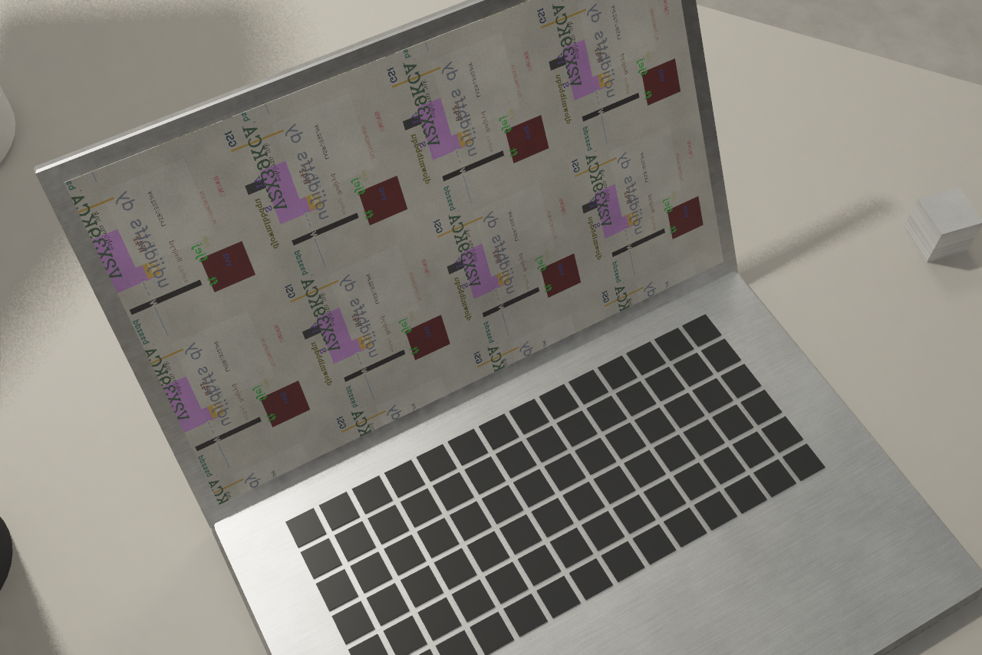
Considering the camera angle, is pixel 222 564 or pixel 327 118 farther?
pixel 222 564

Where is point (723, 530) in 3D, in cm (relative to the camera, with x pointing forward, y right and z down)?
(59.2, 12.0, 10.5)

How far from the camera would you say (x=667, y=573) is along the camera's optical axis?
57.9cm

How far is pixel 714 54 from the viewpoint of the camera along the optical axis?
791 mm

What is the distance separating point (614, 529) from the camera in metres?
0.591

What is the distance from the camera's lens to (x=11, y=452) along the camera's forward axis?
630 millimetres

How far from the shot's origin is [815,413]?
628 mm

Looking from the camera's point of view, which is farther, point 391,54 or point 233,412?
point 233,412

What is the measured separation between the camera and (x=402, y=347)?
601mm

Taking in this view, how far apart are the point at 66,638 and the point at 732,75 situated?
1.769ft

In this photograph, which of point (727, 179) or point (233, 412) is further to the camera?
point (727, 179)

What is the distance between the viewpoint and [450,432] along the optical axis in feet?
2.041

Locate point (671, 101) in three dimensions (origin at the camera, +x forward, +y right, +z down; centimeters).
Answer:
(61.4, 9.7, -12.1)

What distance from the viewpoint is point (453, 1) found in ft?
2.692

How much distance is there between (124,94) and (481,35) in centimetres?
32.7

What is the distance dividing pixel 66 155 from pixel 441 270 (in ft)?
0.625

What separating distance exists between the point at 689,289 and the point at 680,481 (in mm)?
123
